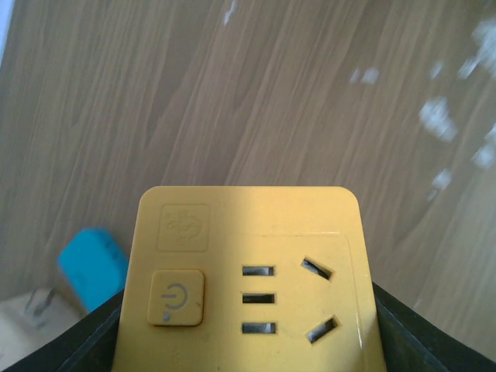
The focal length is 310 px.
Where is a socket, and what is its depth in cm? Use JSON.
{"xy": [283, 302], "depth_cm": 6.9}
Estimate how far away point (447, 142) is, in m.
0.196
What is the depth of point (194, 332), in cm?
6.6
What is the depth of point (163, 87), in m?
0.265
